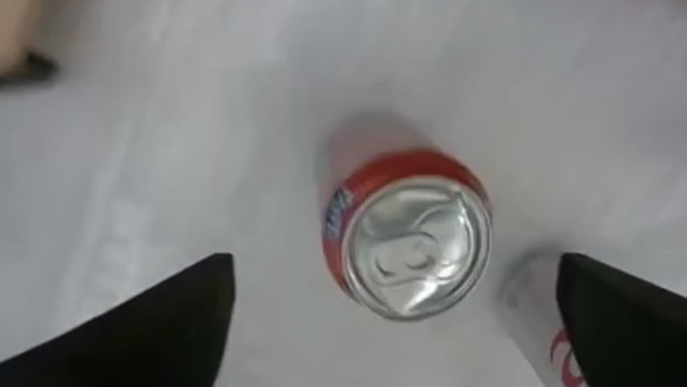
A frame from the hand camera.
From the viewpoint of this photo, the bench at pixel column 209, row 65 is 27 cm away.
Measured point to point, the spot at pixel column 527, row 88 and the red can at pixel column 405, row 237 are 16 cm apart.
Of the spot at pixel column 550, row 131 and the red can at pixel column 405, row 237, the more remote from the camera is the spot at pixel column 550, row 131.
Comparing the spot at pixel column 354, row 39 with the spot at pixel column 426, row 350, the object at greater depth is the spot at pixel column 426, row 350.
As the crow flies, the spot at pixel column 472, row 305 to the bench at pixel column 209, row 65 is 21 cm.
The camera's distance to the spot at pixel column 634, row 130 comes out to 30 cm.
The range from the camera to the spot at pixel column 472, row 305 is 33 cm.
